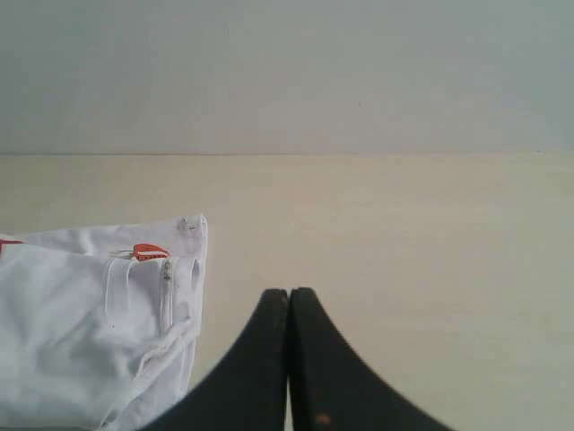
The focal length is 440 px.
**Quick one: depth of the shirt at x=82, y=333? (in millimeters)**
364 mm

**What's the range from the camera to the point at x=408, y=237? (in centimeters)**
49.6 cm

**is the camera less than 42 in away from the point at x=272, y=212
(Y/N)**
Y

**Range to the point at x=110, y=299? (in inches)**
15.6 in

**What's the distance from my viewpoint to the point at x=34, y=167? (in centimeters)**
65.8 cm

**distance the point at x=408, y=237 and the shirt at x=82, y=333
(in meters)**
0.338 m

